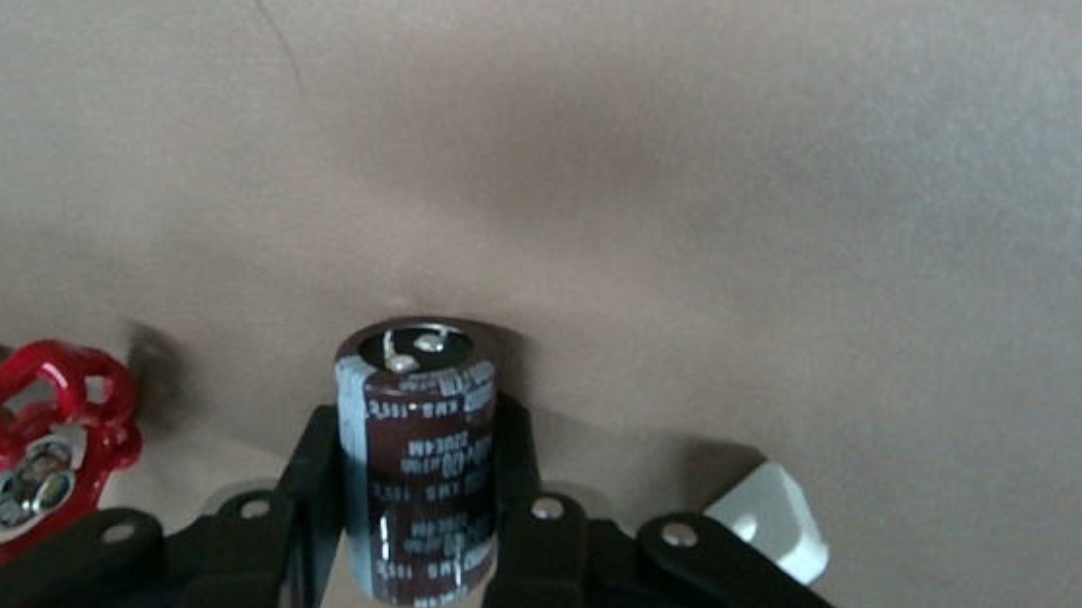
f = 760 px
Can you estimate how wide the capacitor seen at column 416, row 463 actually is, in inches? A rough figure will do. I'd put it at 1 inch.
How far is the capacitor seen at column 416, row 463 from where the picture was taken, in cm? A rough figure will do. Around 13 centimetres.
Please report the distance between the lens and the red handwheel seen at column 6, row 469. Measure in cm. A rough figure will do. It's about 13 centimetres away.
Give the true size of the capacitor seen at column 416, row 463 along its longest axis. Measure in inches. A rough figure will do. Roughly 2 inches.
